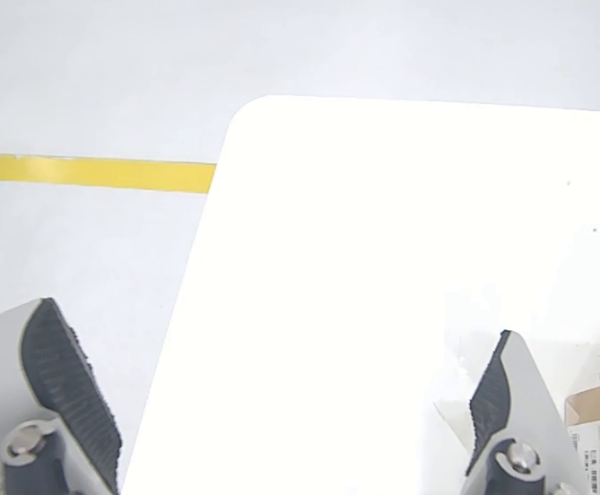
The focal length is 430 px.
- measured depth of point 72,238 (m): 1.24
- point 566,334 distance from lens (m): 0.37
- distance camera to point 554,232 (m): 0.42
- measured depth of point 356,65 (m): 1.39
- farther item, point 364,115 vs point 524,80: point 524,80
